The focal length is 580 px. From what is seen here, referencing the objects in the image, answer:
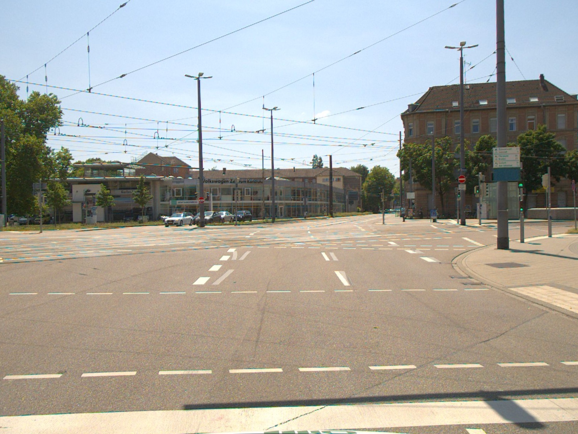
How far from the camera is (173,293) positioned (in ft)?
37.2

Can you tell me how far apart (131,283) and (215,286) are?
2.01 metres

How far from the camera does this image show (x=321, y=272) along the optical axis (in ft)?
49.2

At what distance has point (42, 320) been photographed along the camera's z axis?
329 inches

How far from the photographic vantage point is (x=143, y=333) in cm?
737

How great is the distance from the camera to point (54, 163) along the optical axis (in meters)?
75.5

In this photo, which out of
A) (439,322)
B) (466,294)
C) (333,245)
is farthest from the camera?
(333,245)

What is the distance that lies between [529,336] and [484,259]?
11472 mm

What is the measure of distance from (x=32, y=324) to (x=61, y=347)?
5.74ft

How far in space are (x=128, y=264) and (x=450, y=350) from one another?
12336 mm

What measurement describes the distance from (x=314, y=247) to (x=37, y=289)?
1341 cm

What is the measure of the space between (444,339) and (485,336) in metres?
0.60

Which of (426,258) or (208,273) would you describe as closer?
(208,273)

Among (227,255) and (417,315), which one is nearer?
(417,315)

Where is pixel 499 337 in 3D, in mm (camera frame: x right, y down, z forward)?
(2632, 1432, 7347)

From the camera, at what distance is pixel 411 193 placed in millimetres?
75608

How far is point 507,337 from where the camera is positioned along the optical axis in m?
7.44

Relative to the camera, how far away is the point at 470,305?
1007 cm

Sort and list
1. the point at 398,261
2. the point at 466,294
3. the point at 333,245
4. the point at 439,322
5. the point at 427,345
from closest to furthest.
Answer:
1. the point at 427,345
2. the point at 439,322
3. the point at 466,294
4. the point at 398,261
5. the point at 333,245

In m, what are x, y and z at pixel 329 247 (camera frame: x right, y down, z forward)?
(1.64, 1.17, 23.69)

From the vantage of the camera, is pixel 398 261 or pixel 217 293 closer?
pixel 217 293

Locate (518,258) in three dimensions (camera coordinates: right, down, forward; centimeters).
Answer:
(711, 122, 1818)

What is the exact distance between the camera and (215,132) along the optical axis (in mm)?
29981
